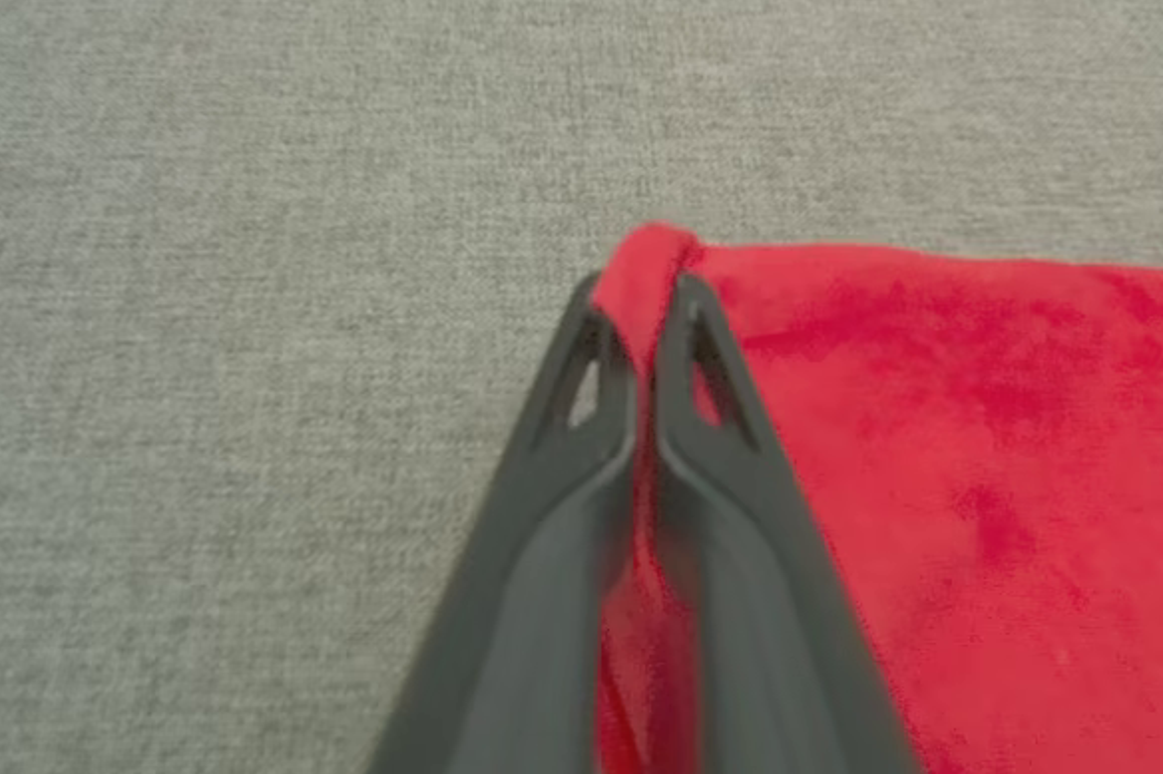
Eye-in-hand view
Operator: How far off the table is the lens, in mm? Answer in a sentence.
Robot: The lens's height over the table is 121 millimetres.
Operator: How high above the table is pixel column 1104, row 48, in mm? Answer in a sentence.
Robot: Measured up from the table, pixel column 1104, row 48 is at 0 millimetres.
